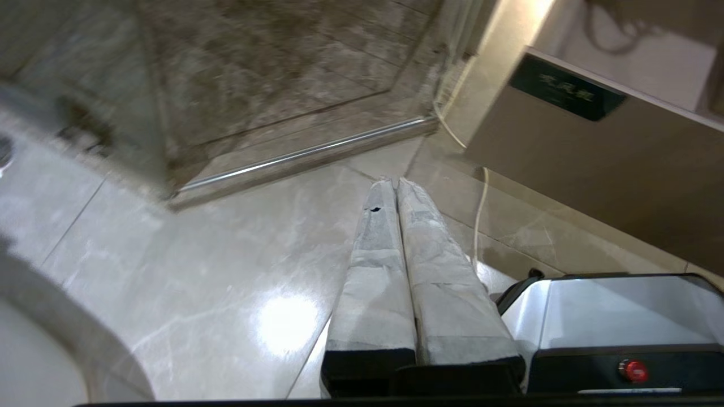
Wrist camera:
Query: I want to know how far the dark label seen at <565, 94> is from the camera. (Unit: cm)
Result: It's about 36 cm away.
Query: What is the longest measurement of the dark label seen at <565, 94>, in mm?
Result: Best guess, 97 mm.
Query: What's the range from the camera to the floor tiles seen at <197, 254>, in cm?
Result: The floor tiles seen at <197, 254> sits about 77 cm away.
